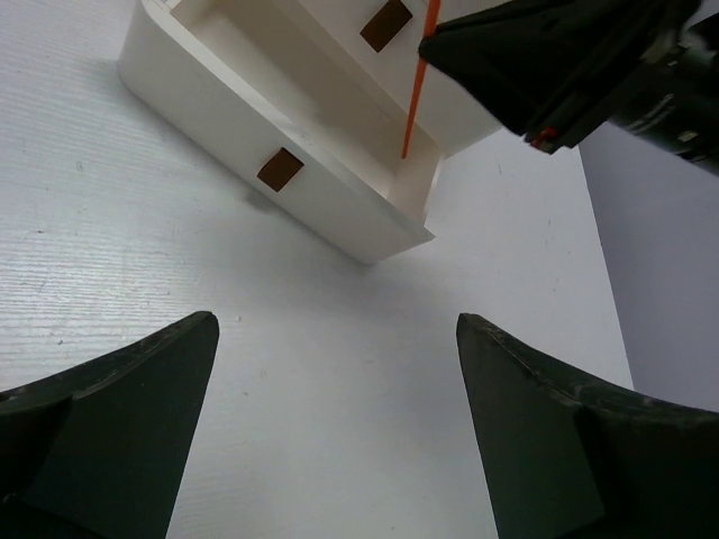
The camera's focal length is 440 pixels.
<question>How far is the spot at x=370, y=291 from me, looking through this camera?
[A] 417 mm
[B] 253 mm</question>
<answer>[A] 417 mm</answer>
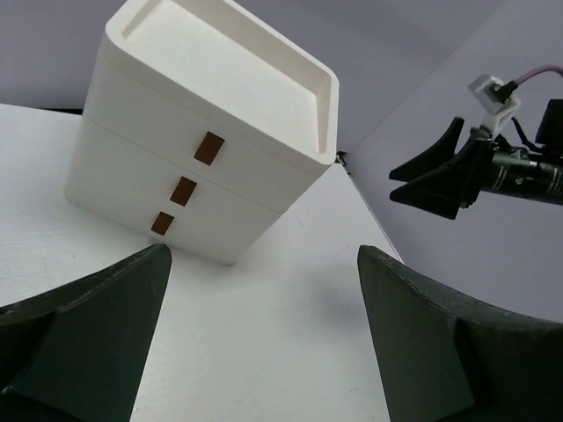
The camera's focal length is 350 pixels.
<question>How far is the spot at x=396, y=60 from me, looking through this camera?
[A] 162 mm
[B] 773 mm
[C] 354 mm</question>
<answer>[B] 773 mm</answer>
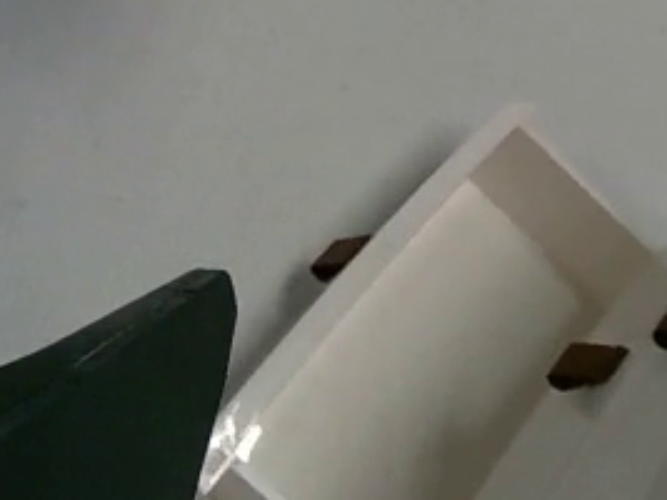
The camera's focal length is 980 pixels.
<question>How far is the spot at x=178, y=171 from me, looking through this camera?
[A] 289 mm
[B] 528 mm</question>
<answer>[B] 528 mm</answer>
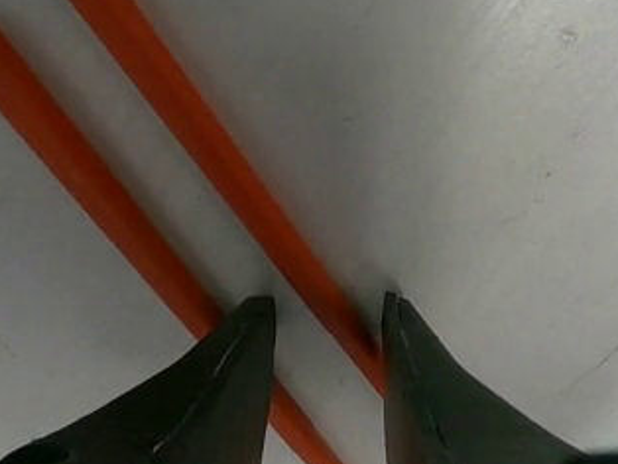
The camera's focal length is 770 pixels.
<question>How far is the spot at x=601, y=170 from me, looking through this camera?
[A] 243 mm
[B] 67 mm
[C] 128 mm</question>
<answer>[C] 128 mm</answer>
